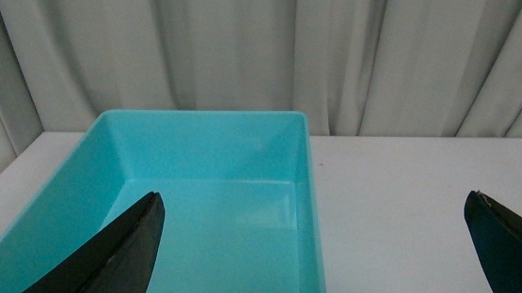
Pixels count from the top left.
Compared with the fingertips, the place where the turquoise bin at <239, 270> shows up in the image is lower.
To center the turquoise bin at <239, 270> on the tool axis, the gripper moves 44 millimetres to the left and 251 millimetres down.
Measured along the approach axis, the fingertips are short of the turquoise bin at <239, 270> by 168 millimetres.
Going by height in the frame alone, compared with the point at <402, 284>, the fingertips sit higher.
